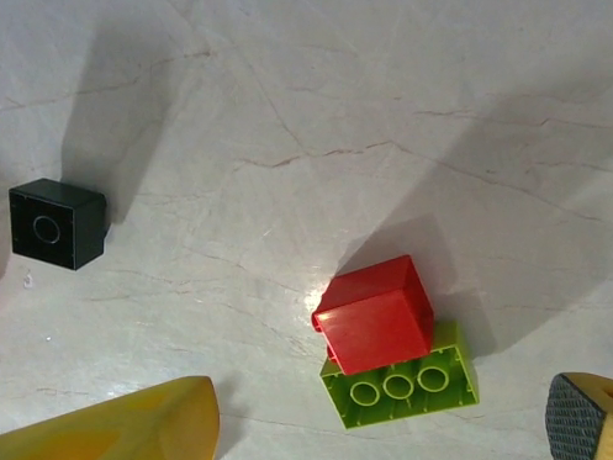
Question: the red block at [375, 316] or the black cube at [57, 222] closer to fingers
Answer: red block

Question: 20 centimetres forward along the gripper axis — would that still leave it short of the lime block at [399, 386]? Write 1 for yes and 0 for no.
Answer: 0

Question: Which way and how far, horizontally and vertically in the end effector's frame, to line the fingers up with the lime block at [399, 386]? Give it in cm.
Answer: right 0.9, down 9.2

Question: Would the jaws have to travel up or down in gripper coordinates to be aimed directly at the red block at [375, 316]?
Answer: down

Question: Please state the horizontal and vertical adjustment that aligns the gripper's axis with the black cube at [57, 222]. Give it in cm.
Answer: left 14.1, down 2.1

